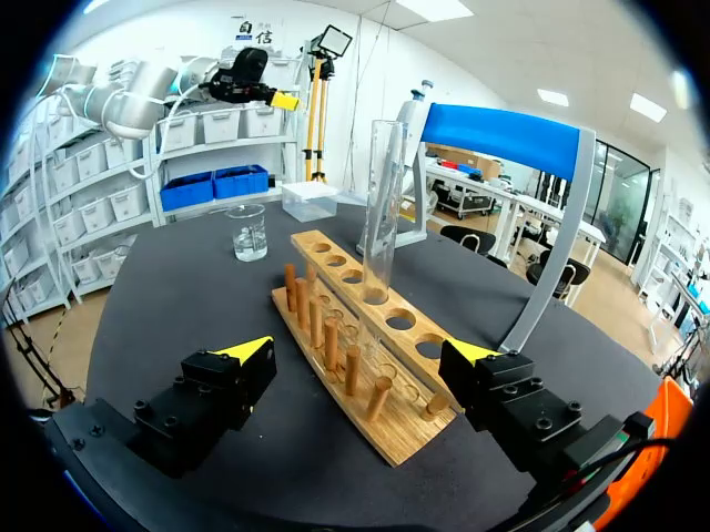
**Can you tell how far the spot at 377,186 is from the camera, in centimetres?**
Approx. 13.5 cm.

**The wooden rack at 366,355 closer than 15 cm to the lens?**
Nope.

**Camera distance of the pipette at 419,101, in centimetres?**
Approx. 27.0 cm.

**How far is it from the pipette at 419,101 over to the wooden rack at 366,355, in centimetres?**
Approx. 33.0 cm.

**Guess how far the spot at 326,403 is from the lens. Give it in centimetres.**
Approx. 17.5 cm.

**What depth would a depth sensor at the camera report for the spot at 480,172, in centimetres?**
Approx. 183.7 cm.

**please estimate depth for the spot at 444,269
Give it in centimetres.**
Approx. 38.5 cm.

